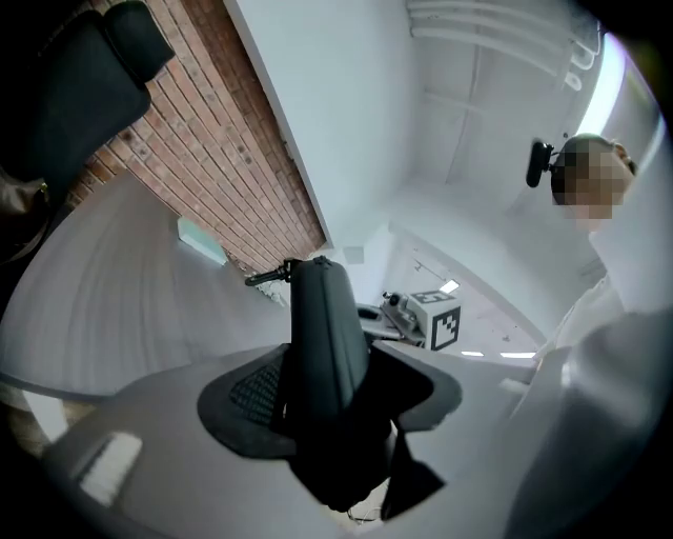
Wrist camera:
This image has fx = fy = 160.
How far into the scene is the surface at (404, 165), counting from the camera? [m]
1.674

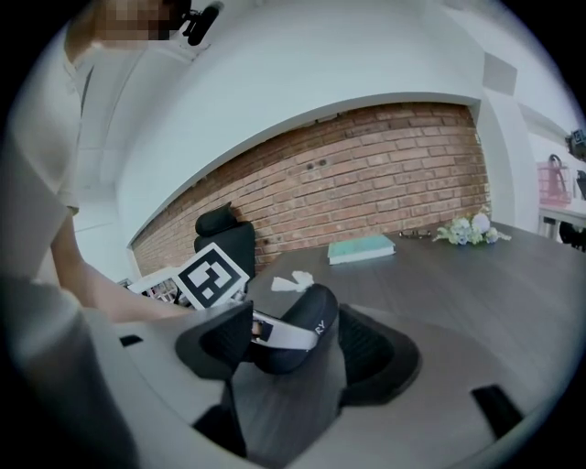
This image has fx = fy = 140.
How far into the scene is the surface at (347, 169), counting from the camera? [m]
0.647

